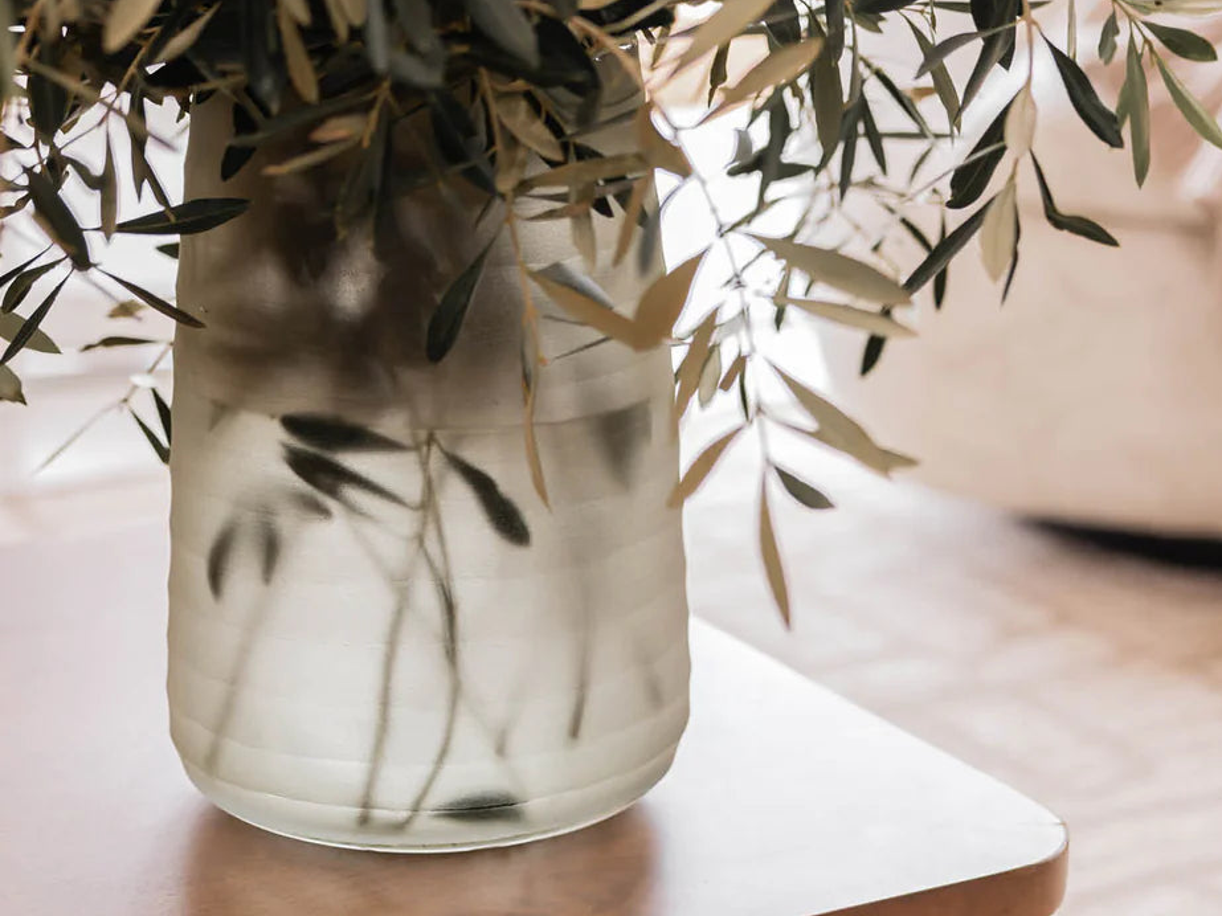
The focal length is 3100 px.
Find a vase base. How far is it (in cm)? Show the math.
Position in the image: (423, 826)
Edges: (203, 796), (659, 780)
Apparent span = √((659 − 203)² + (796 − 780)²) = 456 px
Actual span ≈ 16.1 cm
Depth = focal length × actual span ÷ apparent span = 3100 × 16.1 ÷ 456 = 109.5 cm
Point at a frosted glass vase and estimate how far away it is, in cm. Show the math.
Position in the image: (416, 531)
Edges: (216, 102), (501, 839)
Apparent span = √((501 − 216)² + (839 − 102)²) = 790 px
Actual span ≈ 26.9 cm
Depth = focal length × actual span ÷ apparent span = 3100 × 26.9 ÷ 790 = 105.6 cm
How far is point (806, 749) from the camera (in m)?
1.210
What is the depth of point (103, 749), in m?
1.196
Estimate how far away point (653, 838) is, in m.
1.131
